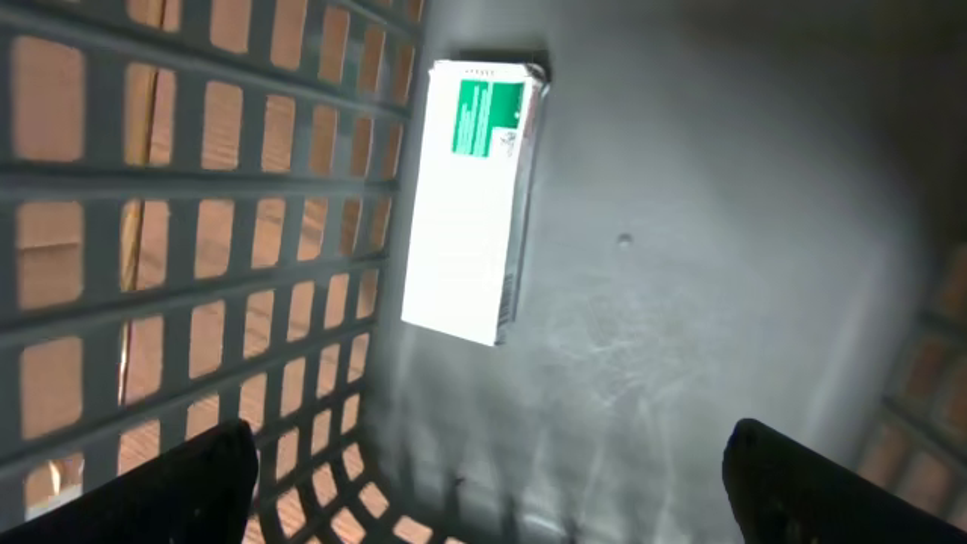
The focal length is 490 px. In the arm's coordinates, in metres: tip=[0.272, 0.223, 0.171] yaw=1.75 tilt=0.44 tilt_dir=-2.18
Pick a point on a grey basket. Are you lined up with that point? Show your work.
Grey basket: at (726, 227)
Going straight down, the gripper lands at: (584, 297)
Gap right in the image ≈ 0.062 m
Gap up in the image ≈ 0.037 m
Image right, in the arm's axes = (cos(yaw), sin(yaw)) = (cos(1.75), sin(1.75)) = (-0.178, 0.984)
Image up, in the arm's axes = (-sin(yaw), cos(yaw)) = (-0.984, -0.178)
Move = gap right × image right + gap up × image up = 0.062 × (-0.178, 0.984) + 0.037 × (-0.984, -0.178) = (-0.047, 0.054) m
Goal = tip + move = (0.272, 0.223) + (-0.047, 0.054) = (0.225, 0.277) m
Distance to move = √((-0.047)² + 0.054²) = 0.072 m
Lined up (within 0.02 m)? 0.072 ≥ 0.02, so no
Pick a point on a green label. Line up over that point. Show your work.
Green label: at (473, 117)
Going straight down, the gripper lands at: (584, 297)
Gap right in the image ≈ -0.051 m
Gap up in the image ≈ 0.084 m
Image right, in the arm's axes = (cos(yaw), sin(yaw)) = (cos(1.75), sin(1.75)) = (-0.178, 0.984)
Image up, in the arm's axes = (-sin(yaw), cos(yaw)) = (-0.984, -0.178)
Move = gap right × image right + gap up × image up = -0.051 × (-0.178, 0.984) + 0.084 × (-0.984, -0.178) = (-0.074, -0.065) m
Goal = tip + move = (0.272, 0.223) + (-0.074, -0.065) = (0.198, 0.158) m
Distance to move = √((-0.074)² + (-0.065)²) = 0.098 m
Already lined up (within 0.02 m)? 0.098 ≥ 0.02, so no
